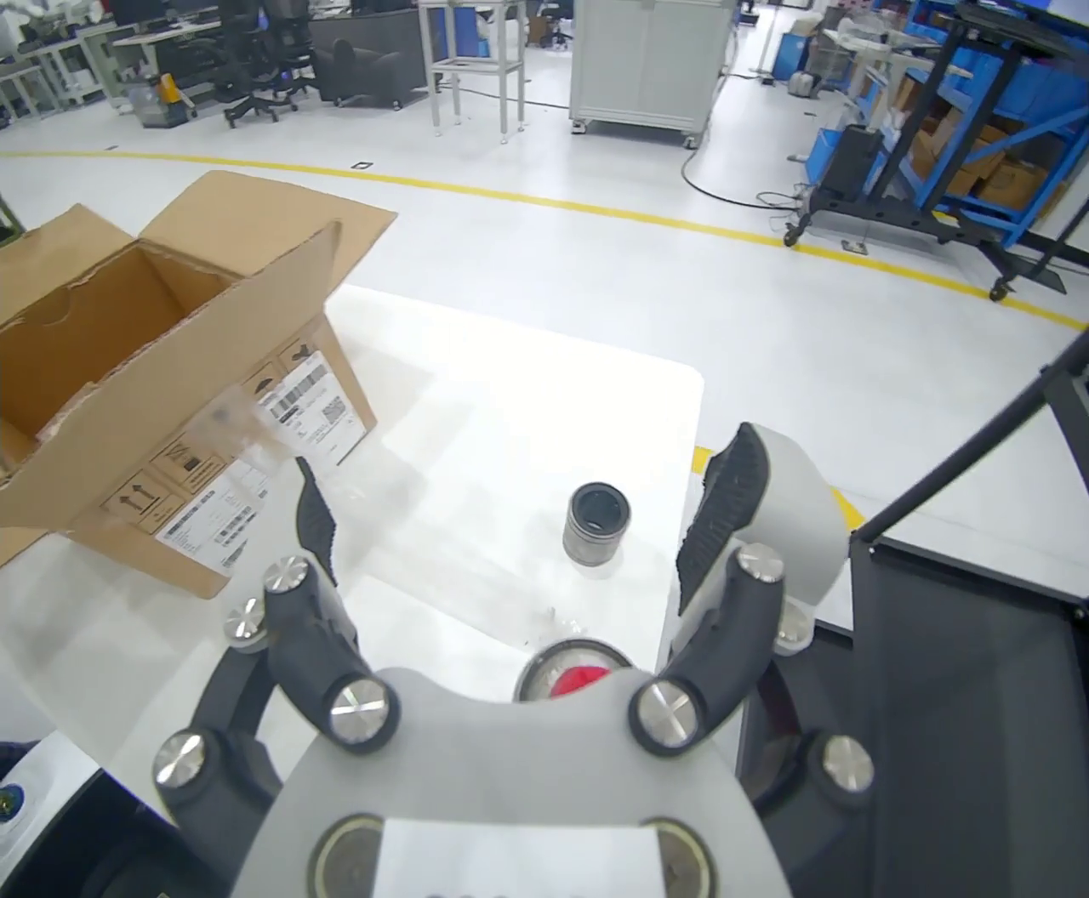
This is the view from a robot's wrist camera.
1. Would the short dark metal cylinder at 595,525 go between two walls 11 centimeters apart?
Yes
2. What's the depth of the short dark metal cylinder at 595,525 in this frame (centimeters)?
33.0 centimeters.
